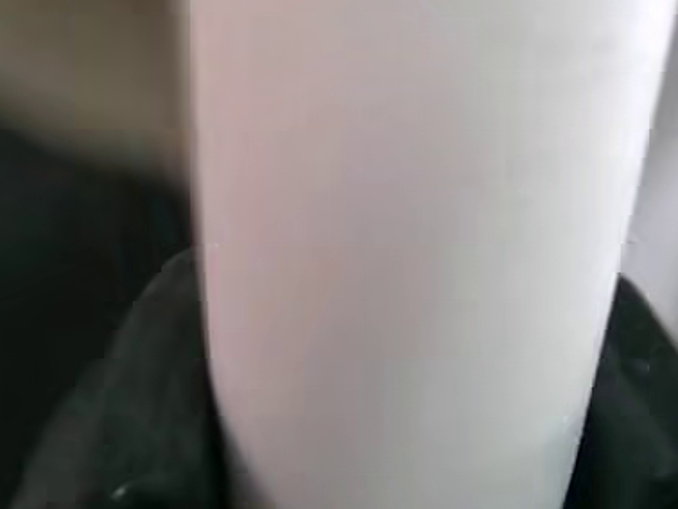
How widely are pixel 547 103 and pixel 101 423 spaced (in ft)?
0.14

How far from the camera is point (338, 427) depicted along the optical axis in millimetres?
57

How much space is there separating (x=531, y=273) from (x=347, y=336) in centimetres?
1.5

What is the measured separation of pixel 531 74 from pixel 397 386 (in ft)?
0.08

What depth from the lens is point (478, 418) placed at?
58 mm

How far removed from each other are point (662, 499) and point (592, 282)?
0.057 ft

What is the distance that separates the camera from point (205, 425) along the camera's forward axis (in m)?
0.06

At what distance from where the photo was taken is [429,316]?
5.4 centimetres

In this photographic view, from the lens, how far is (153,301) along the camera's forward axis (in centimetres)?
7.1

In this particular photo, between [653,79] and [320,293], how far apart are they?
0.101 feet

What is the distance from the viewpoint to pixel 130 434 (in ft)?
0.19

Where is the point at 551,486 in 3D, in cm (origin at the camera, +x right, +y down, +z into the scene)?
(1.8, 2.0, 6.5)

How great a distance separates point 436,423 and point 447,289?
11mm

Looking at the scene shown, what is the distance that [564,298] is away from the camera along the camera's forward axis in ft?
0.19

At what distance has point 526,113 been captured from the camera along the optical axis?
0.172ft

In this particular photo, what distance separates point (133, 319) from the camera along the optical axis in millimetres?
71

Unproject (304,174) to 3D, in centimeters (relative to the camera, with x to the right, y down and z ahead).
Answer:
(-0.3, -0.6, 5.4)

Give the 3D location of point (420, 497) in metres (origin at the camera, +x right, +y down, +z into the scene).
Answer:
(0.006, 0.019, 0.059)
